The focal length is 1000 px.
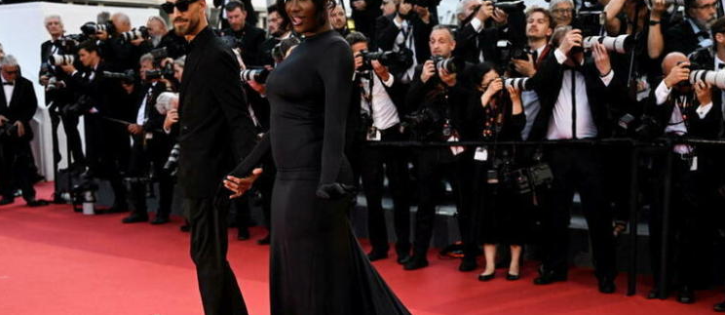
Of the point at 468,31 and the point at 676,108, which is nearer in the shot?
the point at 676,108

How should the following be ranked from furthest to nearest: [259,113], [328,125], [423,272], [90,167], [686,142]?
[90,167] → [259,113] → [423,272] → [686,142] → [328,125]

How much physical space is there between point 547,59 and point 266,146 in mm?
2714

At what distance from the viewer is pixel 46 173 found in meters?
12.7

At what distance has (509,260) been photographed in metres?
6.69

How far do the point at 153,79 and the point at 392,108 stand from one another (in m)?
2.33

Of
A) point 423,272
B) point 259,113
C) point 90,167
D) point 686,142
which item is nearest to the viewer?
point 686,142

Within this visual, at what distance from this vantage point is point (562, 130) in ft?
19.6

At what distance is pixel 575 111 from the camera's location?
5930 millimetres

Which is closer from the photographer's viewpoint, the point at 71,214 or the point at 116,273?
the point at 116,273

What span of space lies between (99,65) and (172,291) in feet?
12.7

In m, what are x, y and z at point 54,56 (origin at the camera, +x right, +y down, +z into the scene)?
(-2.91, -0.96, 9.45)

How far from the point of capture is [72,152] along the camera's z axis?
10.3 meters

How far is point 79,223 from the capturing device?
8.92 meters

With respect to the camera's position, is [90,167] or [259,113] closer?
[259,113]

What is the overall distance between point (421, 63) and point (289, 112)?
388 cm

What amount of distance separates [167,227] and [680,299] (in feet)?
15.1

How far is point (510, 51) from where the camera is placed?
6127mm

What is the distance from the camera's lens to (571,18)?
632cm

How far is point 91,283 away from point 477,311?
251 centimetres

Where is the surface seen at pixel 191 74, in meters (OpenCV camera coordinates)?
(-0.71, -0.35, 4.18)

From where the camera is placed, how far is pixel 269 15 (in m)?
8.28

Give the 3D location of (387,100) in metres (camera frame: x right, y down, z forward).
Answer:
(0.17, -0.39, 6.95)
